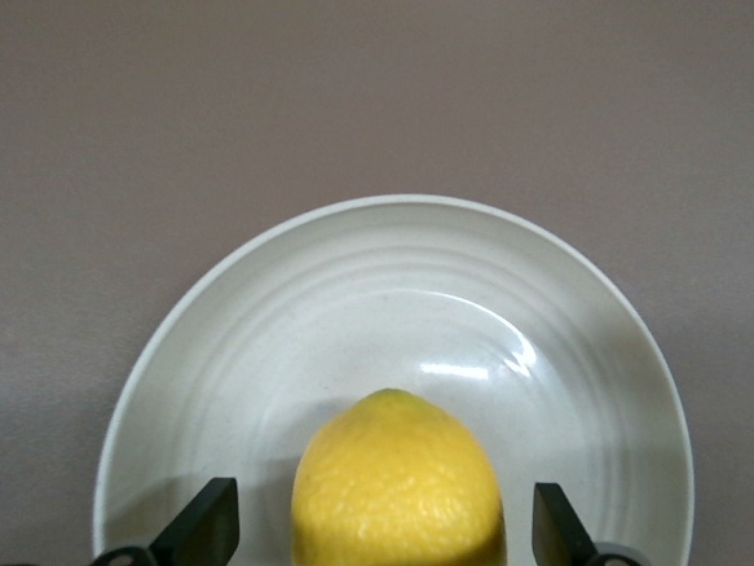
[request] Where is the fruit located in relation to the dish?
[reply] On the dish
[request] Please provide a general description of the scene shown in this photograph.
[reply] A yellow lemon rests on a round, off-white plate, which sits on a plain brownish-grey surface. Two dark gripper fingers are visible at the bottom edge of the image, one on either side of the lemon. Bright light reflects off the glossy surface of the plate.
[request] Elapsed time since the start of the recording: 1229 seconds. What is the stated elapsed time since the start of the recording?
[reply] 1229 seconds
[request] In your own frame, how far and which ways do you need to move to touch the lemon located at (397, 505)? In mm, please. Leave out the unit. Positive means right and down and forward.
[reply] (6, -21, -43)
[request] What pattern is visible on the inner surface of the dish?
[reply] Concentric circular rings
